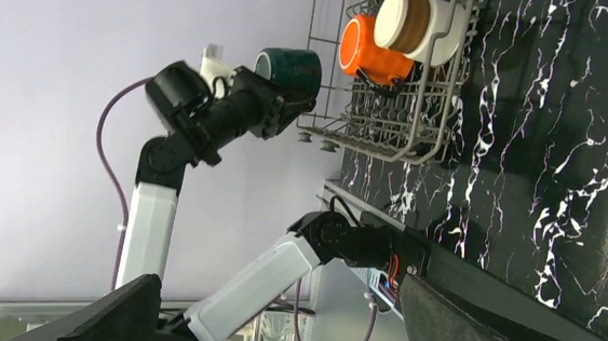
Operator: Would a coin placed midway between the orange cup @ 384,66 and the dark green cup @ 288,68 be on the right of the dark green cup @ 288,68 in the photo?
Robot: Yes.
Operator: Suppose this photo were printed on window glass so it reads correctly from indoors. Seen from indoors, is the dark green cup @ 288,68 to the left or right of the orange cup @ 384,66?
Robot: Left.
